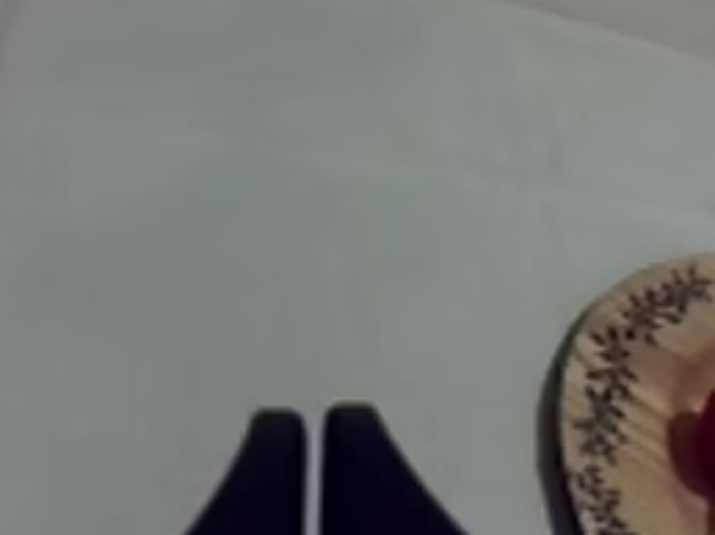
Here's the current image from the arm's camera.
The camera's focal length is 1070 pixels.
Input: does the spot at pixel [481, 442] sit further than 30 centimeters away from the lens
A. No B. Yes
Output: B. Yes
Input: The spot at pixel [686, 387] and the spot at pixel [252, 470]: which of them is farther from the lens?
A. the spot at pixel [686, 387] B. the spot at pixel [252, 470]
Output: A. the spot at pixel [686, 387]
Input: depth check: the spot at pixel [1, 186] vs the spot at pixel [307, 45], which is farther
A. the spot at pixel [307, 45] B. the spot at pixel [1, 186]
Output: A. the spot at pixel [307, 45]
